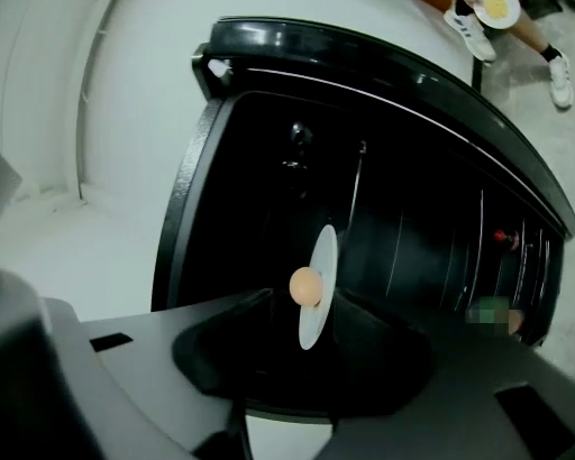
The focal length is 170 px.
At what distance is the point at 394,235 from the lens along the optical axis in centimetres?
41.0

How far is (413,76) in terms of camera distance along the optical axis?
8.9 cm

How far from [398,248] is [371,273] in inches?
4.00

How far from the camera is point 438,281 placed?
0.39 metres

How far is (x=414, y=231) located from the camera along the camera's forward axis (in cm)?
39.8

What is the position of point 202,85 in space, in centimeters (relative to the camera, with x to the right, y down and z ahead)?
(-9.4, -14.6, 13.1)

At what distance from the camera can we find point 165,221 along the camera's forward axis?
143 millimetres

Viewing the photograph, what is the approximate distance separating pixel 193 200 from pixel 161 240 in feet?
0.17

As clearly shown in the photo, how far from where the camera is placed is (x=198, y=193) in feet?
0.47

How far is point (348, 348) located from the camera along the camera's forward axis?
0.256ft

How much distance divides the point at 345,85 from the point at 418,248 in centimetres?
46.5

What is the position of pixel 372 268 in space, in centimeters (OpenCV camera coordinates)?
(22.7, 11.0, 42.6)

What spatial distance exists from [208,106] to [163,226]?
128 mm

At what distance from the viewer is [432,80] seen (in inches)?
3.33

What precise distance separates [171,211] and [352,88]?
0.21 meters

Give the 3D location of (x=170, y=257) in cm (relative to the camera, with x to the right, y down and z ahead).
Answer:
(-10.8, 2.7, 14.3)

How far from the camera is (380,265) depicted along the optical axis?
1.387 feet

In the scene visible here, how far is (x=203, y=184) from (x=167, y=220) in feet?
0.16
